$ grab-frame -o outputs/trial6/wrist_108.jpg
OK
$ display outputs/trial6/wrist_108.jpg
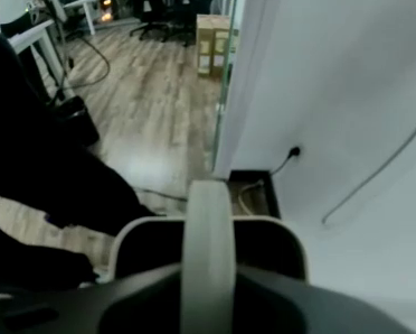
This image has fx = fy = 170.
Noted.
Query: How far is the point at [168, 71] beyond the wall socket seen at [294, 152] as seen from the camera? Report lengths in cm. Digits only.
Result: 94.3
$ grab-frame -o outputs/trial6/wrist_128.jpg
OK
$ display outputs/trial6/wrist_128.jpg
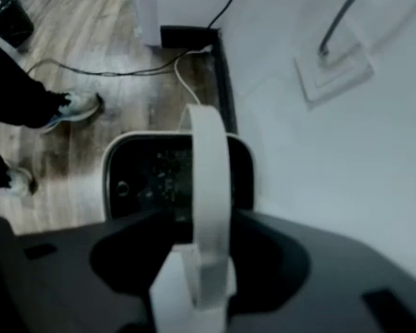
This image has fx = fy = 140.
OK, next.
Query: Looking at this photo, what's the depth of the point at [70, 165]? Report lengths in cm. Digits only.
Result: 34.5
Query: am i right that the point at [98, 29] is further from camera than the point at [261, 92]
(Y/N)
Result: Y.
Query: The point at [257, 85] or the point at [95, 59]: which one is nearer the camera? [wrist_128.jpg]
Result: point at [257, 85]
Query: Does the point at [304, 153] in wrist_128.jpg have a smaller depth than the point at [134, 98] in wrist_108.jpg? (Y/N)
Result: Y.
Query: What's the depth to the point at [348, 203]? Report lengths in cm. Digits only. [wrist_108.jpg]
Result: 34.7
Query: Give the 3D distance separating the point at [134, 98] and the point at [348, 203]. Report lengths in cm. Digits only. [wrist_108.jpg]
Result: 146.6
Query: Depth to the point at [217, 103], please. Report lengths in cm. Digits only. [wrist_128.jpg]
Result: 43.4
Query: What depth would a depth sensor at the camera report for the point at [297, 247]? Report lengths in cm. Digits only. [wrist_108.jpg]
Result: 16.4
